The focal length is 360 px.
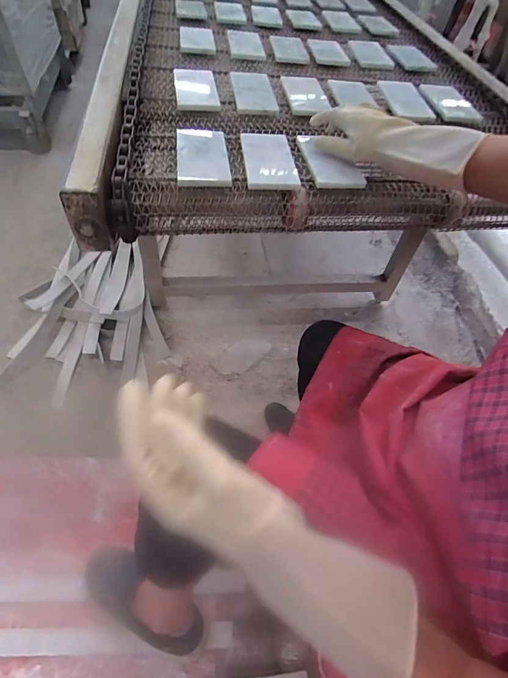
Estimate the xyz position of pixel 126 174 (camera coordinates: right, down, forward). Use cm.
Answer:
(-18.1, -23.2, 51.1)

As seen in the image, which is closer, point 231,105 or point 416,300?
point 231,105

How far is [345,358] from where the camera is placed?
0.60 meters

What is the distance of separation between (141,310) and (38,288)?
0.36 m

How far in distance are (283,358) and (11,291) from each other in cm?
94.2

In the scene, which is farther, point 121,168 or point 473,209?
point 473,209

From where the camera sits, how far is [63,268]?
1.19m

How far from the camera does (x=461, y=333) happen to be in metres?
1.31

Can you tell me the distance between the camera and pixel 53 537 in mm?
689

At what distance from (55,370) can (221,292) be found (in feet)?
1.95

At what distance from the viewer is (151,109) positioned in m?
0.63

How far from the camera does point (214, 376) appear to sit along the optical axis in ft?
3.63

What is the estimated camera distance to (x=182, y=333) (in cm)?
118.7

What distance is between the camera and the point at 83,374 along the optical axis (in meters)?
1.11

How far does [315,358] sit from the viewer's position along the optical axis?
744mm

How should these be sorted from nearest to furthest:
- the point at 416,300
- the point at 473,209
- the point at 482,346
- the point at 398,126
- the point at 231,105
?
1. the point at 398,126
2. the point at 473,209
3. the point at 231,105
4. the point at 482,346
5. the point at 416,300

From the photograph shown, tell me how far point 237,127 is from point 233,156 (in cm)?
9.7

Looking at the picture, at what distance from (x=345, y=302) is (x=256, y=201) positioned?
36.81 inches

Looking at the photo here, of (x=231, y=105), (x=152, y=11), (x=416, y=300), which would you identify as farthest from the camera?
(x=416, y=300)

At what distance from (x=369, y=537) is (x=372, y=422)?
0.15 metres

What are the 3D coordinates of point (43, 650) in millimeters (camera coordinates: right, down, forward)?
(-352, 522, 605)

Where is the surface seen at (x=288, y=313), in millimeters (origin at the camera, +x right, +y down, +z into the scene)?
(128, -96, 1344)

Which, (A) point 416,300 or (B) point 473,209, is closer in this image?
(B) point 473,209
